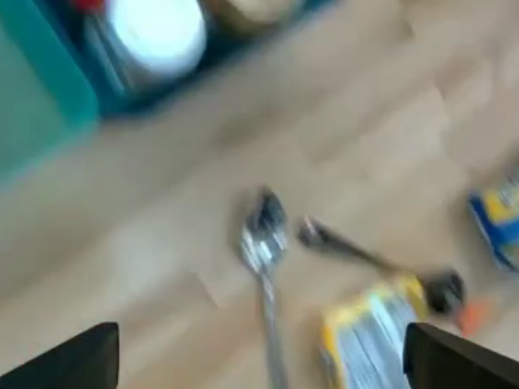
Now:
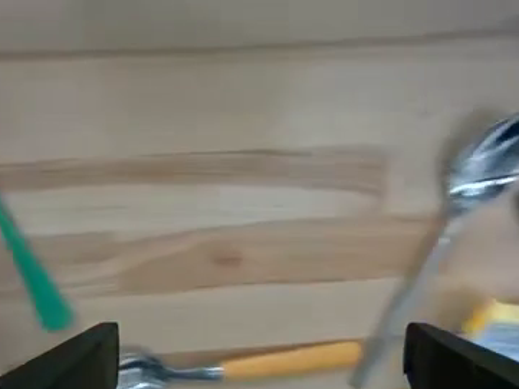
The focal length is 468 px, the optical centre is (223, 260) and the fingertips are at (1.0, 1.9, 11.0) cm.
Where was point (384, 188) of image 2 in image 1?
[206, 290]
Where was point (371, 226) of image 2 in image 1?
[215, 318]
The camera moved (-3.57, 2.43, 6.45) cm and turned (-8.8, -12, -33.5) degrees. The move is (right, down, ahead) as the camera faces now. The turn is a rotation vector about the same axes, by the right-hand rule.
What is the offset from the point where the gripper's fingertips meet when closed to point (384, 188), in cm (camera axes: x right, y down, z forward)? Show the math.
Match in image 1: (206, 290)
Lens distortion: small
Corrected for the turn = (206, 290) rotated by (8.8, 12, 33.5) degrees = (306, 235)
Parallax in x = 306 - 384 = -78 px
Pixels from centre = 306 - 223 = 83 px
Depth = (focal length * move right - pixels from centre * move ahead) / parallax = (468 * (-3.57) - 83 * 6.45) / (-78) = (-1670.76 - 535.35) / (-78) = -2206.11 / (-78) = 28.3 cm
Right of the camera = (x - centre x) * depth / focal length = (384 - 223) * 28.3 / 468 = 9.7 cm
Down from the camera = (y - centre y) * depth / focal length = (188 - 260) * 28.3 / 468 = -4.4 cm
Offset = (right, down, depth) - fingertips = (9.7, -4.4, 28.3) - (1.0, 1.9, 11.0) = (8.7, -6.3, 17.3) cm
Between the fingers? no
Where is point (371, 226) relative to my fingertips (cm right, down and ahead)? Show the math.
Match in image 1: (215, 318)
Lens distortion: small
Corrected for the turn = (215, 318) rotated by (8.8, 12, 33.5) degrees = (298, 264)
Parallax in x = 298 - 371 = -73 px
Pixels from centre = 298 - 223 = 75 px
Depth = (focal length * move right - pixels from centre * move ahead) / parallax = (468 * (-3.57) - 75 * 6.45) / (-73) = (-1670.76 - 483.75) / (-73) = -2154.51 / (-73) = 29.5 cm
Right of the camera = (x - centre x) * depth / focal length = (371 - 223) * 29.5 / 468 = 9.3 cm
Down from the camera = (y - centre y) * depth / focal length = (226 - 260) * 29.5 / 468 = -2.1 cm
Offset = (right, down, depth) - fingertips = (9.3, -2.1, 29.5) - (1.0, 1.9, 11.0) = (8.3, -4.0, 18.5) cm
Between the fingers? no
